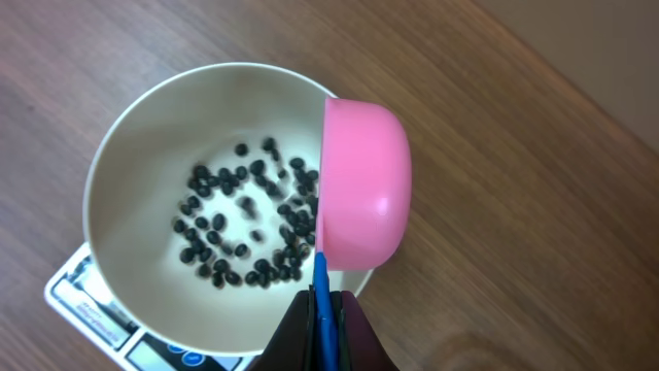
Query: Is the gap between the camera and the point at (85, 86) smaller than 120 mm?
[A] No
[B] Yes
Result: [A] No
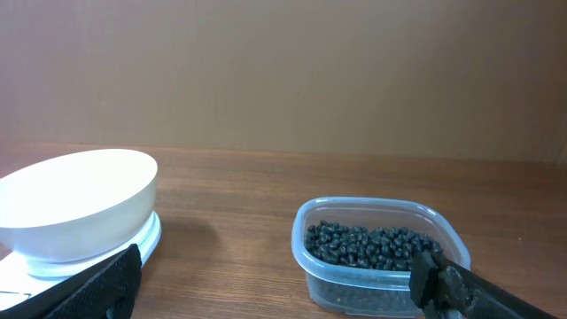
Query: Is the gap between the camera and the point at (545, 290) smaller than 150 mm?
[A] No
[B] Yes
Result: [A] No
